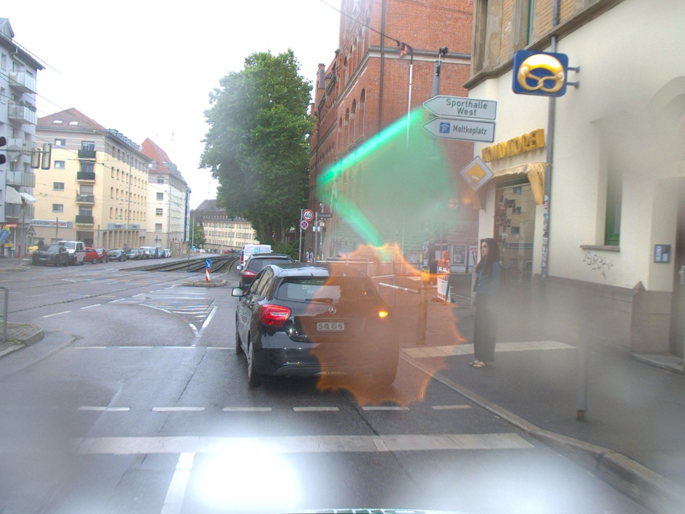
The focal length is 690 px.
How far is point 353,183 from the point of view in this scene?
4215 cm

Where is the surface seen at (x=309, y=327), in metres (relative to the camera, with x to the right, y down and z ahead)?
(-0.36, 0.72, 7.48)

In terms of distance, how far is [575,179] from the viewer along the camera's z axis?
460 inches

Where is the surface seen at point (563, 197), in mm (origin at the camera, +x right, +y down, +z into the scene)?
(3838, -990, 12072)

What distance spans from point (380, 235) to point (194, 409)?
3126 centimetres

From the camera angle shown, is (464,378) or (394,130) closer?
(464,378)

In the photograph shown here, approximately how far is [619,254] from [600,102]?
93.8 inches

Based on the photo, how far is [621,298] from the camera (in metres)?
9.97

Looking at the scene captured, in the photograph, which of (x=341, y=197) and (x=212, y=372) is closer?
(x=212, y=372)

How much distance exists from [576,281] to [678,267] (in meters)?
2.04

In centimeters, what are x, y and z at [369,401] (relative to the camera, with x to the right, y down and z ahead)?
(29, 150, 753)

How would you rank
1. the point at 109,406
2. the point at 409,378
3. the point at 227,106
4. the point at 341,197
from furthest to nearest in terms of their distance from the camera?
the point at 227,106
the point at 341,197
the point at 409,378
the point at 109,406

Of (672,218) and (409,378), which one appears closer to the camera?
(409,378)

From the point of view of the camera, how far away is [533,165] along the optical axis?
1263 cm

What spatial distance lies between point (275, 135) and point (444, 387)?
5397cm

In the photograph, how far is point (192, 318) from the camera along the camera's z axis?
1599 centimetres

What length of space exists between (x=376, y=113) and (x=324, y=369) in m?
31.6

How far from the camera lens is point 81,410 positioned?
6905mm

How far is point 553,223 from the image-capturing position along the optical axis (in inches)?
490

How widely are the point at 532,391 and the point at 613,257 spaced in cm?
357

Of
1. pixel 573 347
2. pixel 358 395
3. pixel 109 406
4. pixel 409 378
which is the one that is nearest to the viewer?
pixel 109 406

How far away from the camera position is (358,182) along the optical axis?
4105 centimetres

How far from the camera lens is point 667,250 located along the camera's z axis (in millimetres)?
9524
